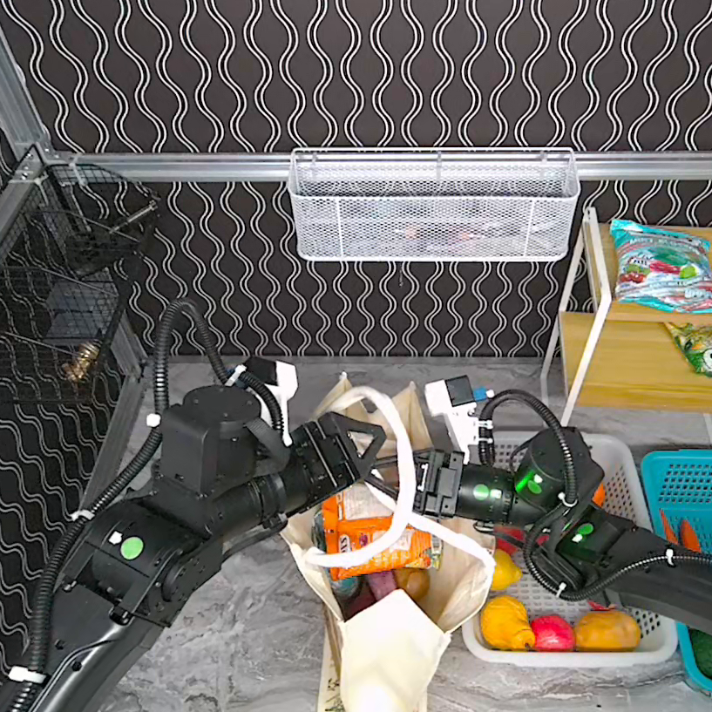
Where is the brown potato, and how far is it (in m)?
(416, 580), 0.856 m
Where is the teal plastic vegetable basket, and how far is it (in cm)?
(693, 498), 101.1 cm
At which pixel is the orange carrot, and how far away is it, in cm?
(688, 537), 98.0 cm
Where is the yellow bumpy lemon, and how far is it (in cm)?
(505, 625), 84.5 cm
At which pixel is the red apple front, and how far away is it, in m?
(552, 633), 0.832 m
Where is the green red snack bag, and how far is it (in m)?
(667, 271), 0.819 m
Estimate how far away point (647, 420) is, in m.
1.140
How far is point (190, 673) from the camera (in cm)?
86.9
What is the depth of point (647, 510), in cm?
90.9
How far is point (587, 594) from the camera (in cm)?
61.0
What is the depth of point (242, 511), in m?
0.518
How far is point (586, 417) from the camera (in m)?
1.146
